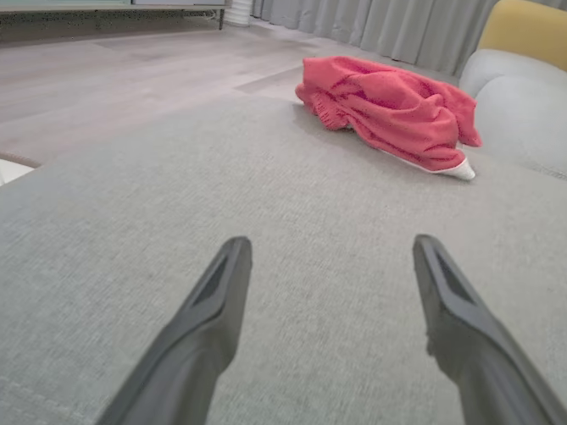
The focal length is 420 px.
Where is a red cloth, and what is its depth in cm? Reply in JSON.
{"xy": [409, 112], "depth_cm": 36.6}
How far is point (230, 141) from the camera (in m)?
0.380
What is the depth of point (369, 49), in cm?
365.2
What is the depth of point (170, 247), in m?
0.242
